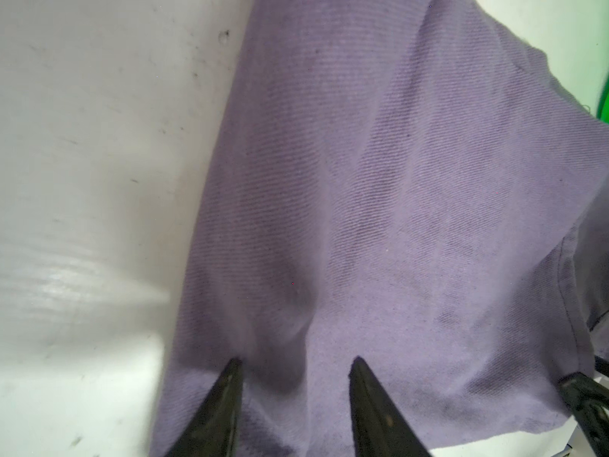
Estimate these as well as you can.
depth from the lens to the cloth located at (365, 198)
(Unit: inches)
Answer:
I'd estimate 4.3 in.
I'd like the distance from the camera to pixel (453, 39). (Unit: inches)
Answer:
Depth: 4.0 in.
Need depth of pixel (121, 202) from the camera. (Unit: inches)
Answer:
Maybe 3.1 in.
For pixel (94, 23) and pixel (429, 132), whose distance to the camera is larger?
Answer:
Pixel (429, 132).
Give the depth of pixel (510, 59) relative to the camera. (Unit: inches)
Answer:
That's 5.0 in.
